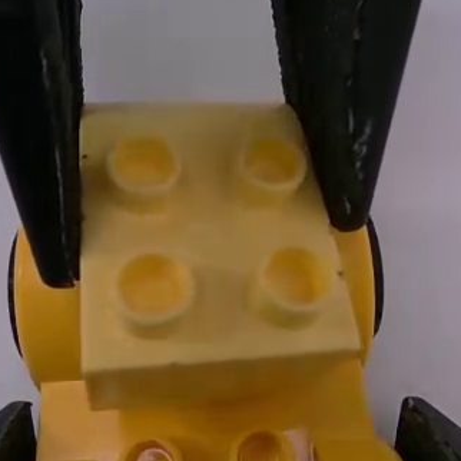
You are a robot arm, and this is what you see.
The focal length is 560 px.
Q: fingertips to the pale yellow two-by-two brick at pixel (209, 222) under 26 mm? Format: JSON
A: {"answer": false}
